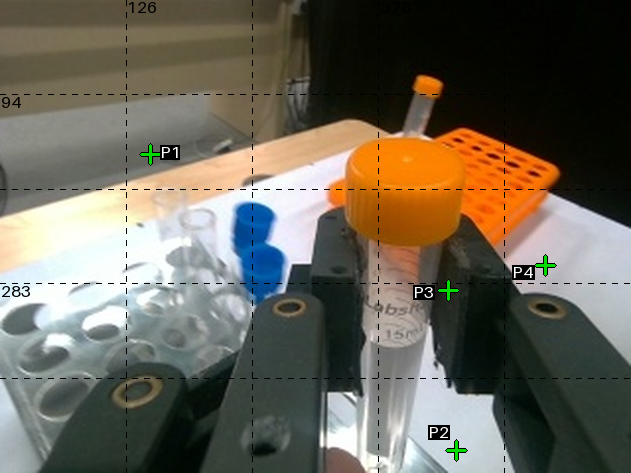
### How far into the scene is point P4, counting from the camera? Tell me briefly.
Estimated at 37.8 cm.

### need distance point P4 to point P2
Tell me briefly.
Estimated: 21.8 cm.

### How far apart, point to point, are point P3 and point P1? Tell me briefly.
Roughly 197.3 cm.

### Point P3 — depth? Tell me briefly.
The depth is 8.5 cm.

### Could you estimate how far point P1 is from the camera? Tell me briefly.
188.4 cm, roughly.

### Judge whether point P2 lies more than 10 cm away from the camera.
Yes.

